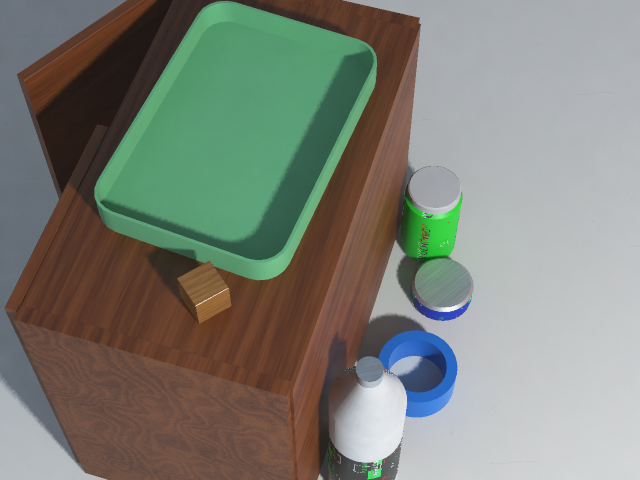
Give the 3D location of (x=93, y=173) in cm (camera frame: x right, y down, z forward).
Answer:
(-24.1, -7.1, 129.3)

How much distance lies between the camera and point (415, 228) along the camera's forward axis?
1.65 meters

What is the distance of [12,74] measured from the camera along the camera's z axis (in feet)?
6.24

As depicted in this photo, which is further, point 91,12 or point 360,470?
point 91,12

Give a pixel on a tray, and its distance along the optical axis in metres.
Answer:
(238, 139), 1.312 metres

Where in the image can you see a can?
(441, 289)

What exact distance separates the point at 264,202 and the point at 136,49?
32.6 centimetres

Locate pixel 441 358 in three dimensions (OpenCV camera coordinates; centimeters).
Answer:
(16.1, 15.7, 160.3)

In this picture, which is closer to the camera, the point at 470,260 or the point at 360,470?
the point at 360,470

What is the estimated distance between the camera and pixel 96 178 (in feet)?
4.23

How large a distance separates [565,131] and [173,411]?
33.19 inches

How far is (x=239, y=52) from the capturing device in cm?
137.7

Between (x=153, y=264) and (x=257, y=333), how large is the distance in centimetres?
13.4

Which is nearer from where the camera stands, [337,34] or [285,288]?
[285,288]

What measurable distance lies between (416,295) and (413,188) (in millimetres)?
150

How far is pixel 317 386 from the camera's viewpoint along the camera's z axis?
1.32 metres

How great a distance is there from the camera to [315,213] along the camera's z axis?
126.5 cm

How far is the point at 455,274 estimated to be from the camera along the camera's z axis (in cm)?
166.8

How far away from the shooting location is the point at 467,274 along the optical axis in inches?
65.66
